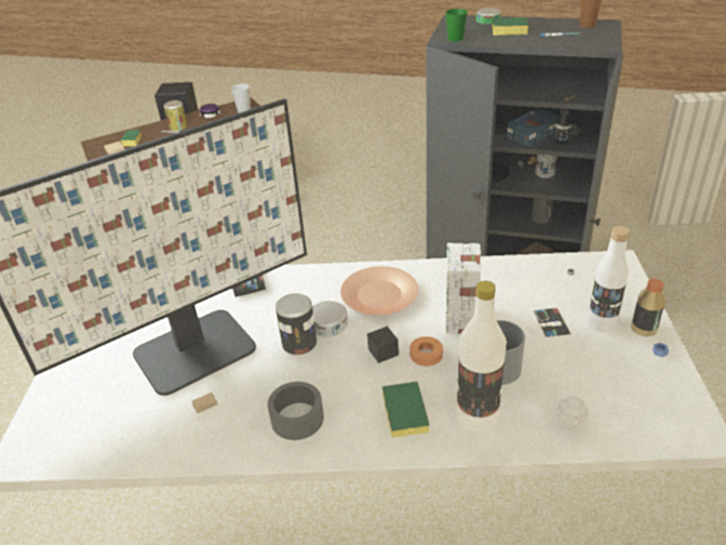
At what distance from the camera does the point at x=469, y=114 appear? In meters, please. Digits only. 2.22
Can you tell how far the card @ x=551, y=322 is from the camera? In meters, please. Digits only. 1.42
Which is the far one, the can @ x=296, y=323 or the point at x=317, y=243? point at x=317, y=243
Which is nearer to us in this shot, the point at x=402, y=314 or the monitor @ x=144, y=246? monitor @ x=144, y=246
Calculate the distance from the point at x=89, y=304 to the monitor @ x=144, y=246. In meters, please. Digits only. 0.14
